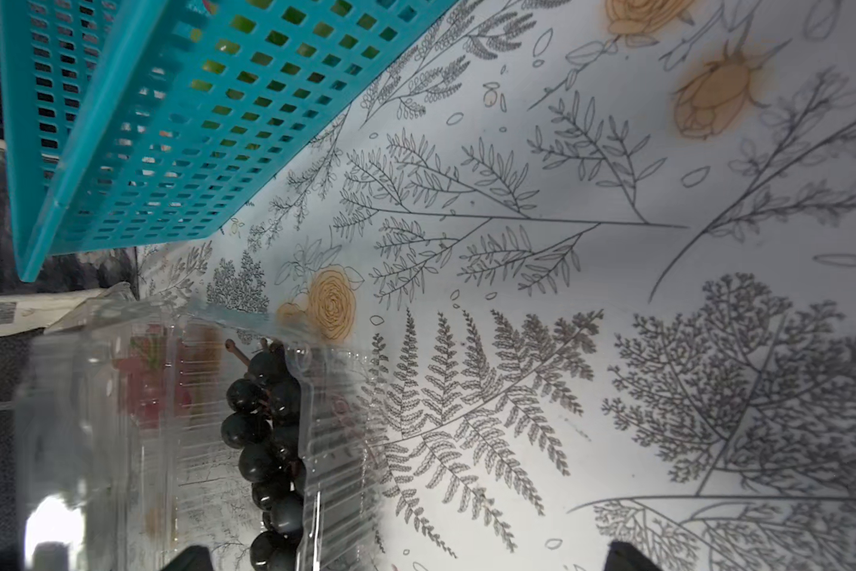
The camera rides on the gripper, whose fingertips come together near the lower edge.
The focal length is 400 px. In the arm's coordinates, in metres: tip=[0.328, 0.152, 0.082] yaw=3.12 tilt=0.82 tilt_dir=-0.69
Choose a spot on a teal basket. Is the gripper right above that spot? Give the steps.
Teal basket: pixel (149, 142)
Spot straight below the gripper: (531, 483)
Error right in the image ~ -0.138 m
Error up in the image ~ 0.130 m
Image right, in the arm's axes = (cos(yaw), sin(yaw)) = (cos(3.12), sin(3.12)) = (-1.000, 0.022)
Image up, in the arm's axes = (-sin(yaw), cos(yaw)) = (-0.022, -1.000)
Move = error right * image right + error up * image up = -0.138 * (-1.000, 0.022) + 0.130 * (-0.022, -1.000) = (0.135, -0.133) m
New position = tip + move = (0.328, 0.152) + (0.135, -0.133) = (0.463, 0.019) m
Length of the move = sqrt(0.135**2 + (-0.133)**2) = 0.190 m
Lined up (within 0.02 m)? 0.190 >= 0.02, so no
